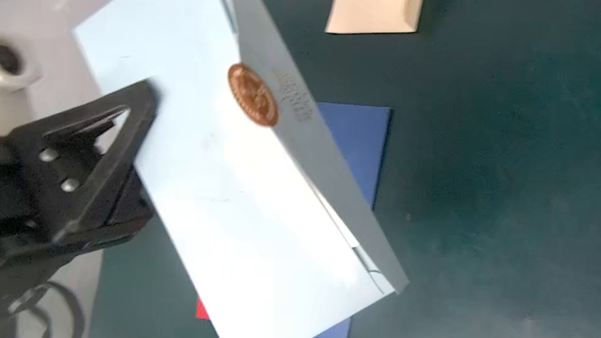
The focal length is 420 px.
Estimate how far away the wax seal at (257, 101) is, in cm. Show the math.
Real size ≈ 3.3 cm
Edge pixels: (233, 65), (273, 126)
Size in pixels = √((273 − 233)² + (126 − 65)²) = 73 px
Depth = focal length × real size ÷ size in pixels = 420 × 3.3 ÷ 73 = 19.0 cm
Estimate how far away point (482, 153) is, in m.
0.298
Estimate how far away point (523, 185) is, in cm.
27.6
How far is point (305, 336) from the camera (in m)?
0.211
